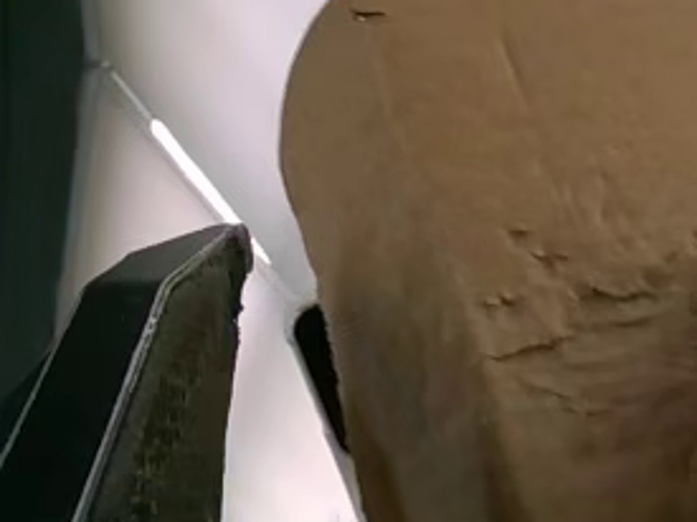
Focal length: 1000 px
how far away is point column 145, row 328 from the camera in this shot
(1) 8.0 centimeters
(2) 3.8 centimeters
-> 1
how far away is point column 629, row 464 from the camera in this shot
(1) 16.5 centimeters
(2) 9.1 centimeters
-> 2
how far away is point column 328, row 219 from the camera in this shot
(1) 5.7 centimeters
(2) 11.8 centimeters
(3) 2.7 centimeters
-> 2
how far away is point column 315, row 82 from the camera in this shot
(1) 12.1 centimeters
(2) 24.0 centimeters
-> 1
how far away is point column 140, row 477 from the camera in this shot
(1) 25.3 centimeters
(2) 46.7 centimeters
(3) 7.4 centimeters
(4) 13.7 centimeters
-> 3
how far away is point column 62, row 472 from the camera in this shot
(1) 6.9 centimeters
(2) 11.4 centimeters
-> 1
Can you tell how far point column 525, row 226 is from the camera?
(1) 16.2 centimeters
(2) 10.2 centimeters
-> 2
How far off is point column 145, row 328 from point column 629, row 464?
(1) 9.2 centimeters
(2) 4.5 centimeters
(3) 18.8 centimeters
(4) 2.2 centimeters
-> 2
